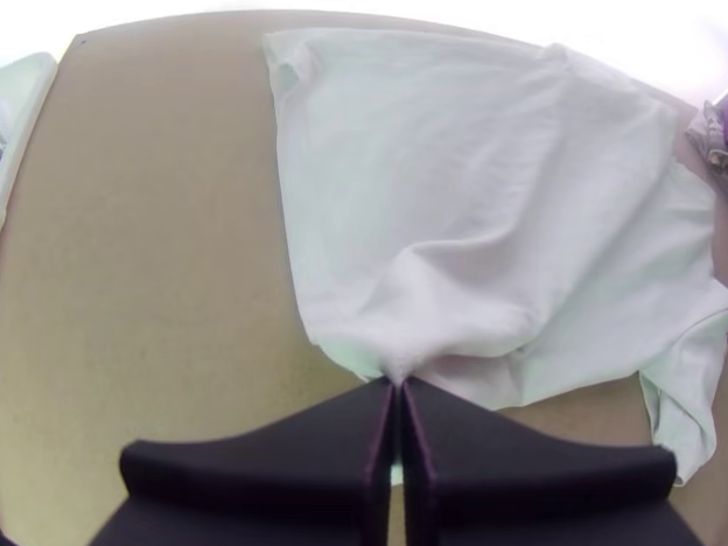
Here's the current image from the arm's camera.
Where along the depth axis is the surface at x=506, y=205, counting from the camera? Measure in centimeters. That's 32.4 cm.
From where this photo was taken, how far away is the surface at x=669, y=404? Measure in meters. Somewhere near 0.271 m.
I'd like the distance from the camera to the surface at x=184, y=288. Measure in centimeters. Roughly 25.7 cm from the viewpoint.
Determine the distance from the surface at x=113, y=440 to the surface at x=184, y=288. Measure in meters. Estimated: 0.115 m.
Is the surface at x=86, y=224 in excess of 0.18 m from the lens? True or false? True
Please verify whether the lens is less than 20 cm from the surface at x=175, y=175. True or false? False
